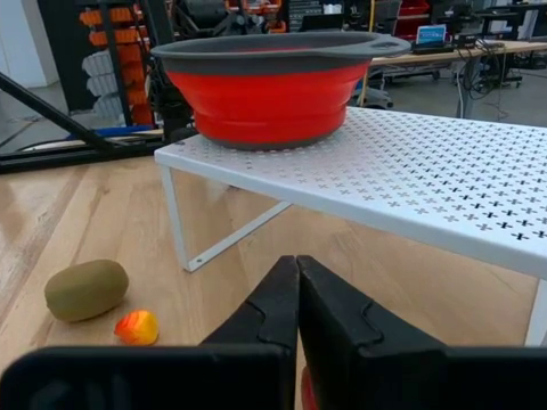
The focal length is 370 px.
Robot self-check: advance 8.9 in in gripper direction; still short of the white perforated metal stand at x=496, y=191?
no

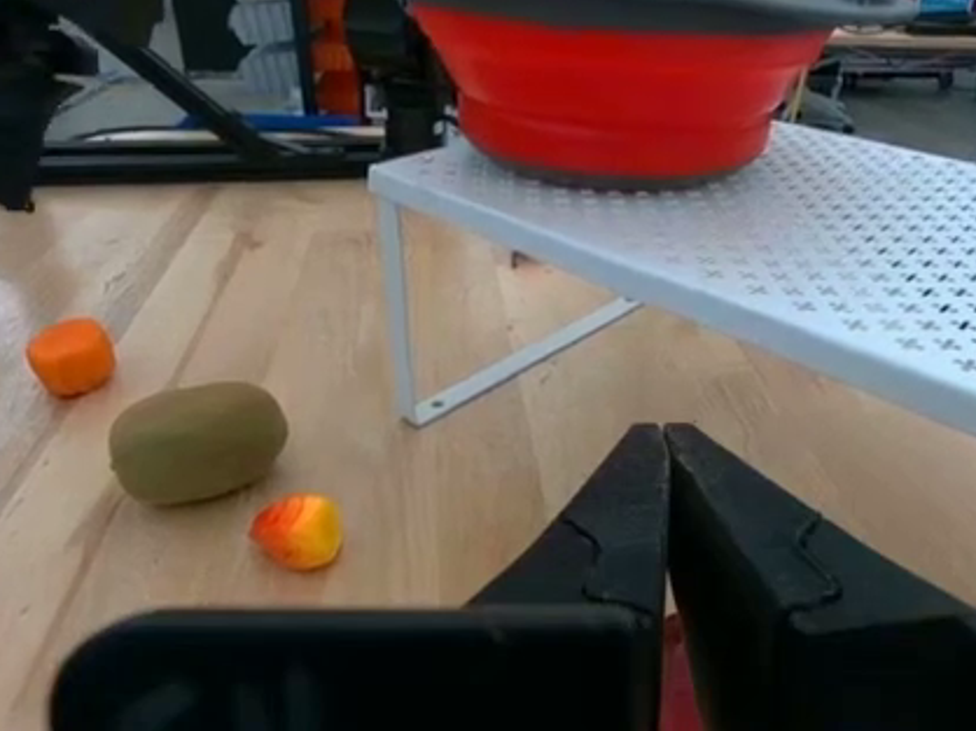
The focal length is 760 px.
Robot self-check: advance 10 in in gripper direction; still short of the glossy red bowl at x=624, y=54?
no

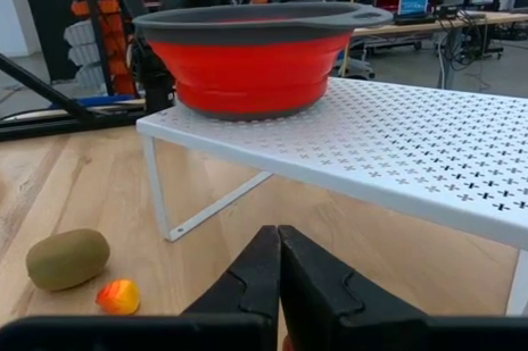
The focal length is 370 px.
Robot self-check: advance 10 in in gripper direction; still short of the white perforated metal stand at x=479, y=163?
no

